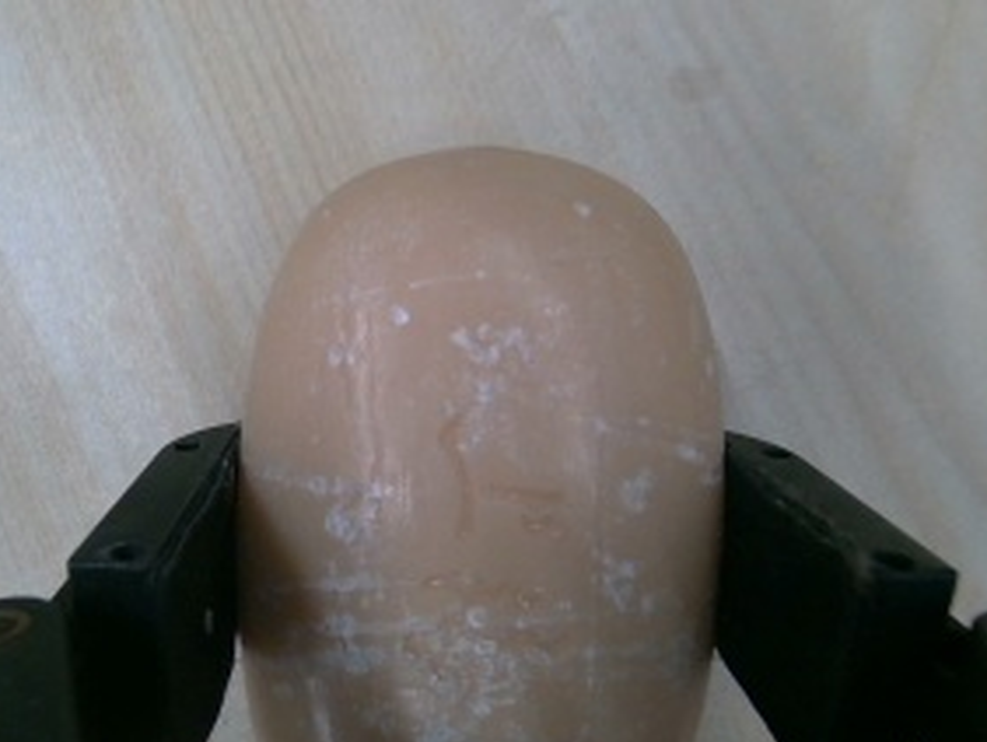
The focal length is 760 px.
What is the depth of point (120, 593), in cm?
6.3
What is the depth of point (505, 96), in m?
0.115
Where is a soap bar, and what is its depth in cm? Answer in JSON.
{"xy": [481, 505], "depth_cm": 6.8}
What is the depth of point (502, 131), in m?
0.116
